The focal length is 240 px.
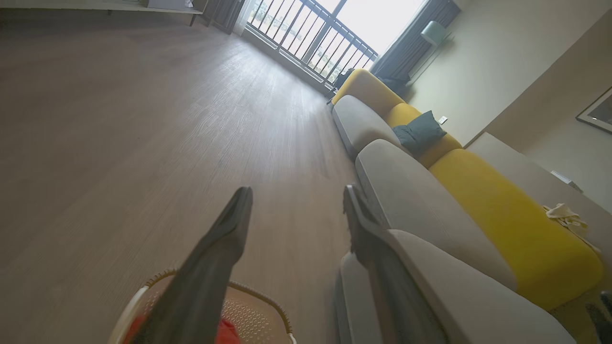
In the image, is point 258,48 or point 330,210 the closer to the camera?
point 330,210

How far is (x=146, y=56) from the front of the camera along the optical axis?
47.94 inches

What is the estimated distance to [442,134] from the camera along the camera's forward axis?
182.5 cm

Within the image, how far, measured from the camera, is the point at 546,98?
187.0cm

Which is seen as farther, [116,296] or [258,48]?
[258,48]

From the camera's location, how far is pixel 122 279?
1.591 feet

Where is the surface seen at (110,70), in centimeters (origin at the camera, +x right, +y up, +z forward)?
(-81.7, 39.7, 95.8)

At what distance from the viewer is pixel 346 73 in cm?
310.0

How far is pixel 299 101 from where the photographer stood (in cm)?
234.4

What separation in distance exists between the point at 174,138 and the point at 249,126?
0.490 m

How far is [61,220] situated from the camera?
19.41 inches

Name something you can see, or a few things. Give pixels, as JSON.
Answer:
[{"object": "red clothing", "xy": [228, 332]}]

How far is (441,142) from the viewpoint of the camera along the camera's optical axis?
1830mm

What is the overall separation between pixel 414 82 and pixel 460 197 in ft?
6.784

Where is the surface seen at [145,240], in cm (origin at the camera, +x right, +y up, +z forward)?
(-39.3, -18.7, 57.1)

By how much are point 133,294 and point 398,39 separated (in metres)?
3.756

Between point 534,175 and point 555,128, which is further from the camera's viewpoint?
point 555,128

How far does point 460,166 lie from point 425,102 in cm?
133.3
